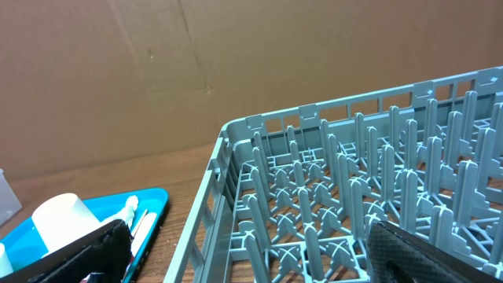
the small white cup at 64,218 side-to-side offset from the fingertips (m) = left: 0.261
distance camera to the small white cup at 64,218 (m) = 0.354
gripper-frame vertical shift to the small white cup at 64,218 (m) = down: 0.176
